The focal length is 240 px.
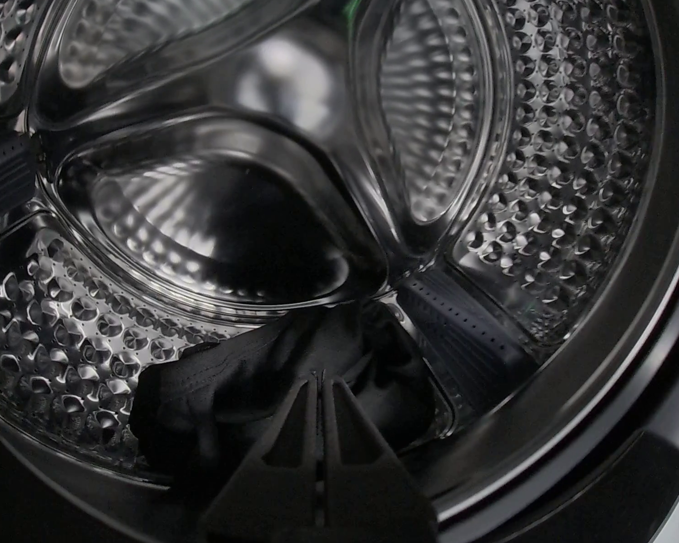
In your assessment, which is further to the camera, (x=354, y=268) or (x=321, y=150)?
(x=354, y=268)

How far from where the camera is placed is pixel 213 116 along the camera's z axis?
142mm

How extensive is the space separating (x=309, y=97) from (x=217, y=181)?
0.347 feet

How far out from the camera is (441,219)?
0.278 metres

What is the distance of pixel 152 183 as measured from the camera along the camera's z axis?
0.531 feet

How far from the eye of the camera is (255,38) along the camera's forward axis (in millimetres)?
110

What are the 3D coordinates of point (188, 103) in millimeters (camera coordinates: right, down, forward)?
(-111, -125, 128)

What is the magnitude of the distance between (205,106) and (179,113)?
21mm

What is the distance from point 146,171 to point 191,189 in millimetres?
45

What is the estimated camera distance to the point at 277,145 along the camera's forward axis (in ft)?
0.567

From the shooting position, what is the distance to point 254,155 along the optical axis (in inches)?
6.83

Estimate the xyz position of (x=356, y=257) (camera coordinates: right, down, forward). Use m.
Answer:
(0.019, -0.015, 0.262)

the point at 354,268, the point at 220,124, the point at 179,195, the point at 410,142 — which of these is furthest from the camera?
the point at 354,268

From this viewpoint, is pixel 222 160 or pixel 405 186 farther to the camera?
pixel 405 186

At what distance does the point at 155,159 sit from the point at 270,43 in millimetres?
131

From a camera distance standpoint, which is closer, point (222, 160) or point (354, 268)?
point (222, 160)

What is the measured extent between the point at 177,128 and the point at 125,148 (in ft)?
0.168

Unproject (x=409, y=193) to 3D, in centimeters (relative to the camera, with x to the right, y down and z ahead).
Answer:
(7.8, -8.5, 24.8)

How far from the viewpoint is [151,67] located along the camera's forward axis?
3.97 inches

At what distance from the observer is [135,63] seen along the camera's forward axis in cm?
9.5

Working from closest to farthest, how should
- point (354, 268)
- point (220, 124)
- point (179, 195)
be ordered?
point (220, 124) < point (179, 195) < point (354, 268)

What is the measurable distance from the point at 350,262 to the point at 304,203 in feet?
0.288

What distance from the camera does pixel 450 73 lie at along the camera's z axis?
18.7cm
